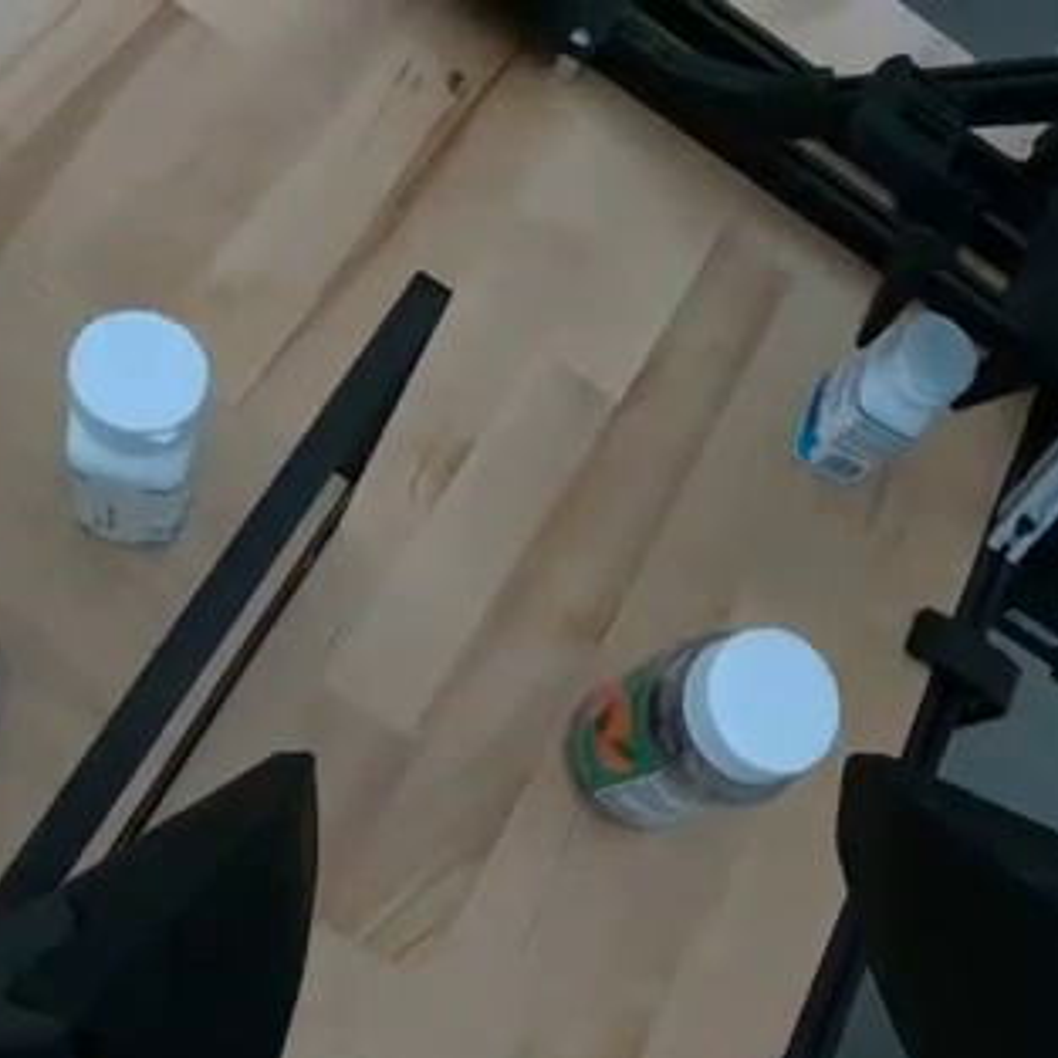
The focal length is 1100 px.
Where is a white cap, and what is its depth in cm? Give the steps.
Position in the image: (762, 694)
Edge pixels: (684, 706), (839, 706)
Span in pixels = 839 - 684 = 155 px
Real span: about 5.3 cm
Depth = focal length * real span / span in pixels = 1100 * 5.3 / 155 = 37.6 cm
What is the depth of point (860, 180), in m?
0.582
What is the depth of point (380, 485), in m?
0.468
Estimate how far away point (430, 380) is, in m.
0.489
